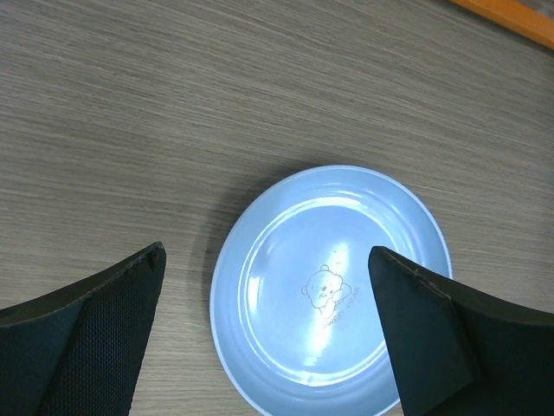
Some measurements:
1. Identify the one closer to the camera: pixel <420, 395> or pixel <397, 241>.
pixel <420, 395>
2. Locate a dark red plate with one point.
not found
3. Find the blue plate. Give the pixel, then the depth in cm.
<333, 287>, 27.8 cm
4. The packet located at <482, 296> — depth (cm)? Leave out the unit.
no packet in view
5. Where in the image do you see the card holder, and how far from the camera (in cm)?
not in this picture
